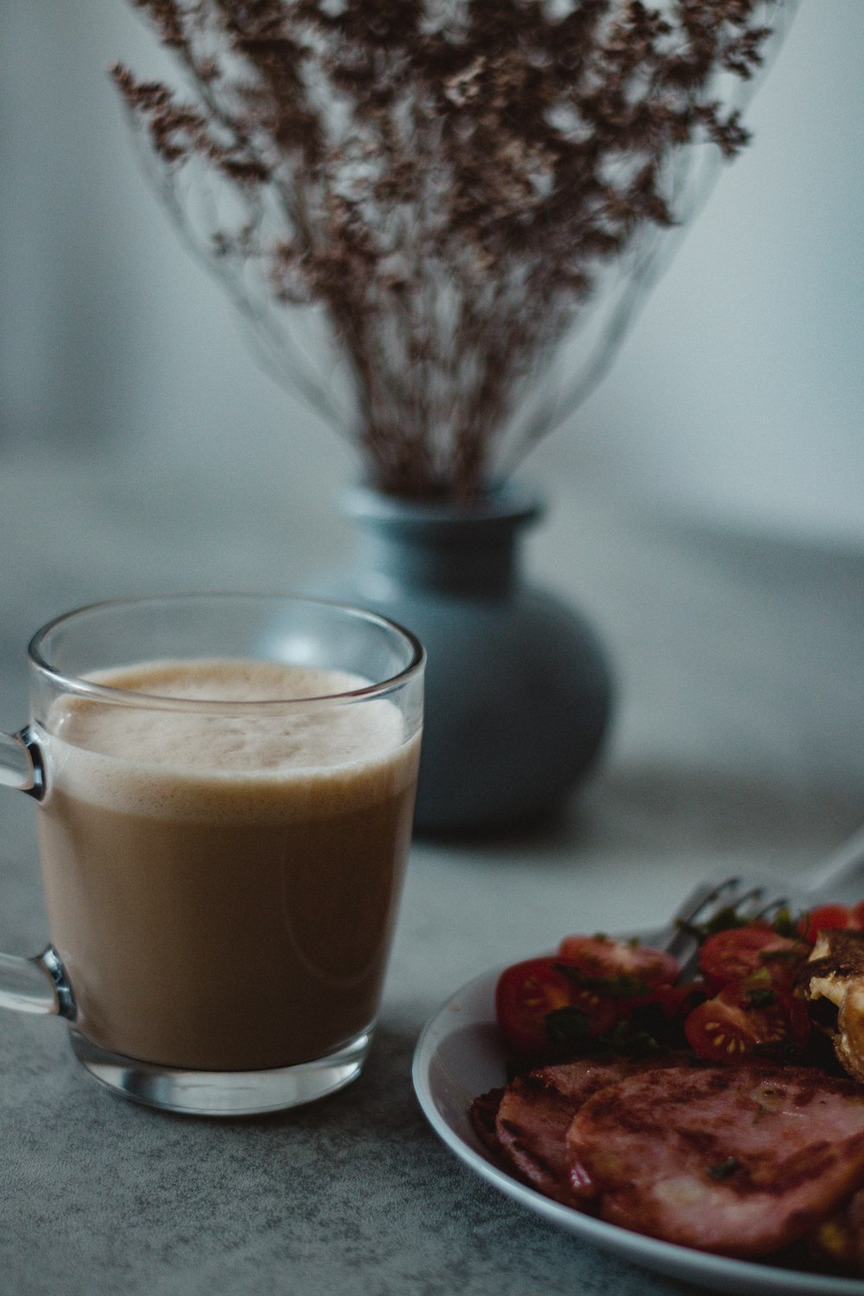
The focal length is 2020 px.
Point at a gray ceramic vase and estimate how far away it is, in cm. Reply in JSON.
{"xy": [483, 656], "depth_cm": 60.4}
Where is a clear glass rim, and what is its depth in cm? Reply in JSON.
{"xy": [222, 702], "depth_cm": 41.6}
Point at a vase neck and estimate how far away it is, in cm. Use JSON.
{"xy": [441, 543], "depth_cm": 60.8}
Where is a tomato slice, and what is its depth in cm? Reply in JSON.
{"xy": [747, 1024], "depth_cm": 44.2}
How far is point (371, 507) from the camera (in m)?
0.61
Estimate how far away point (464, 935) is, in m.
0.56
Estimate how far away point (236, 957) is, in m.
0.43
